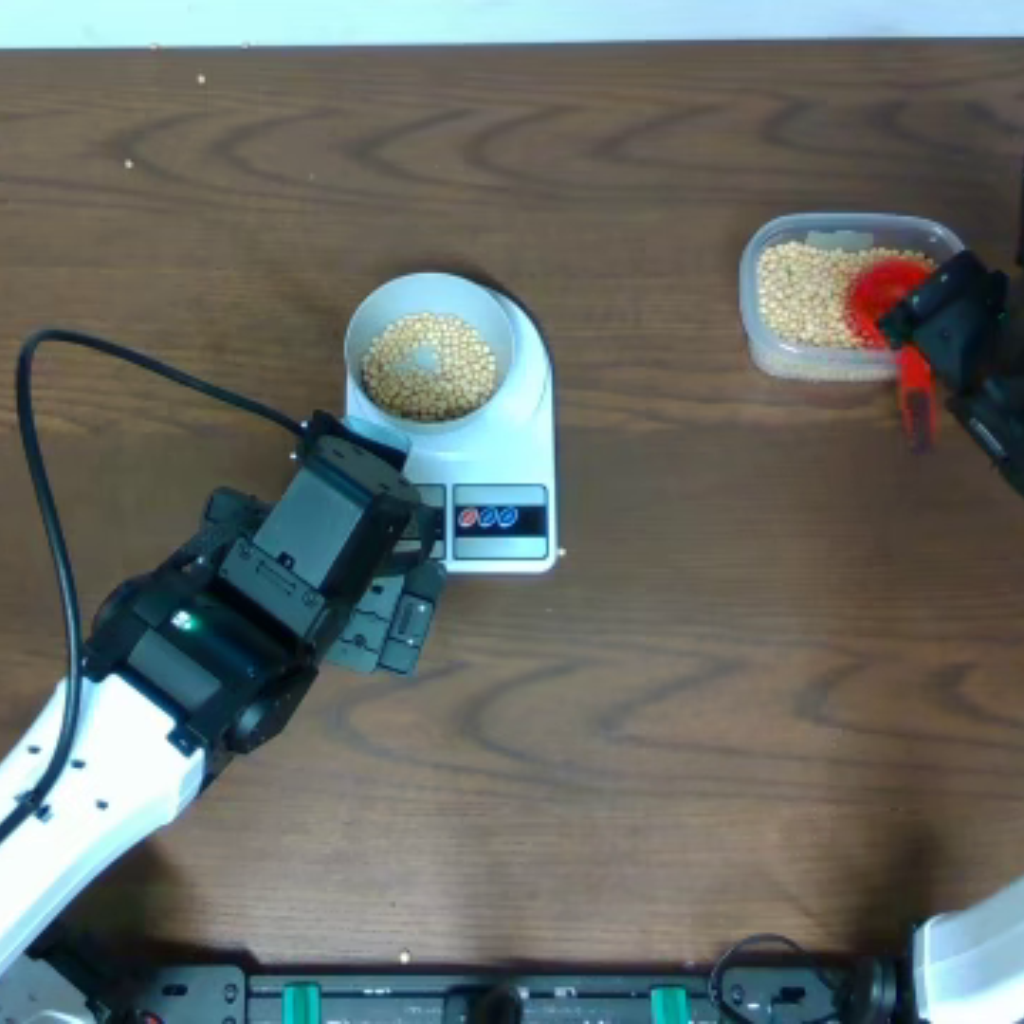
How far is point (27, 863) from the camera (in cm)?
46.3
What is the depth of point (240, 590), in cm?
57.5
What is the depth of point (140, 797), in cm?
49.0
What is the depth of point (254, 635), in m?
0.537
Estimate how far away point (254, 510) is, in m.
0.698
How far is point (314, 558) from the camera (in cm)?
56.2
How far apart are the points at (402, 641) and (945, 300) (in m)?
0.383
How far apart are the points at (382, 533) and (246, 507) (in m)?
0.138
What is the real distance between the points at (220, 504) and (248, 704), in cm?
21.6
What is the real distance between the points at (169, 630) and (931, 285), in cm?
51.6
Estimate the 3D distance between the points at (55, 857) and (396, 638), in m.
0.285
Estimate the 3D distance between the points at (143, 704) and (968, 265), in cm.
56.1
